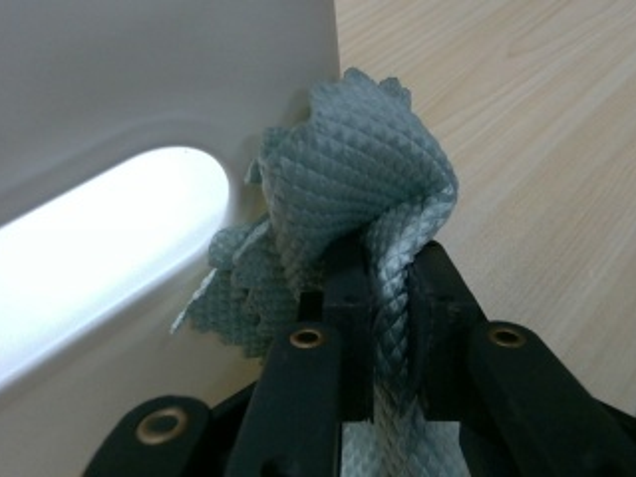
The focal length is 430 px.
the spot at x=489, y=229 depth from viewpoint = 18.2 centimetres
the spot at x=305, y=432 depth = 5.2 centimetres
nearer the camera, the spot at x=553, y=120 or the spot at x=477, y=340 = the spot at x=477, y=340
